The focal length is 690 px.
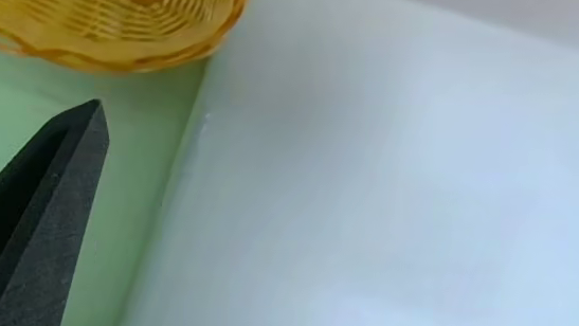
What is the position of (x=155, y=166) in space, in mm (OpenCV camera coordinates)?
(-65, 2, 335)

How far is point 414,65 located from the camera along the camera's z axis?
0.347m

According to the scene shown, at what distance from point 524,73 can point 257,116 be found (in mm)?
137

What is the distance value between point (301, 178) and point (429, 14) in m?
0.108

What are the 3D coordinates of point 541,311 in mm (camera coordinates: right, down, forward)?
(121, 71, 327)

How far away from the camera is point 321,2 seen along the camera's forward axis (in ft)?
1.155

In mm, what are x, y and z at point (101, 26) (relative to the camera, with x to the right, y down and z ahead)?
(-89, -65, 326)

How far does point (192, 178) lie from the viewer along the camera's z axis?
1.104 ft

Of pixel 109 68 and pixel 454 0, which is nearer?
pixel 109 68

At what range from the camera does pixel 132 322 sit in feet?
1.065

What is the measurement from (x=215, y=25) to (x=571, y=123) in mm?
183

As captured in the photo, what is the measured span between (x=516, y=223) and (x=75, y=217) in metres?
0.270

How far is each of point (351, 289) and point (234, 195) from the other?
0.072 m

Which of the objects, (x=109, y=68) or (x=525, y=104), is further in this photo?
(x=525, y=104)

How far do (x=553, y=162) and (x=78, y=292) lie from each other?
23.9 centimetres

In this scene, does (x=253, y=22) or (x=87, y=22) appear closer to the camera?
(x=87, y=22)

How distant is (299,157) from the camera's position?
33.9cm

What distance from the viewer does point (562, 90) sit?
1.133 feet

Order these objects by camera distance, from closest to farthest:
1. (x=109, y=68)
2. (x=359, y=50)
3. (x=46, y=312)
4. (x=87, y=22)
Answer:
(x=46, y=312) < (x=109, y=68) < (x=87, y=22) < (x=359, y=50)

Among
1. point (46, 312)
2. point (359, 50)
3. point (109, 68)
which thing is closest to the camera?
point (46, 312)

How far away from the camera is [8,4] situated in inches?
12.89

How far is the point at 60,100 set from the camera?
0.341 meters

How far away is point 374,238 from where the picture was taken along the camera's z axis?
1.090ft
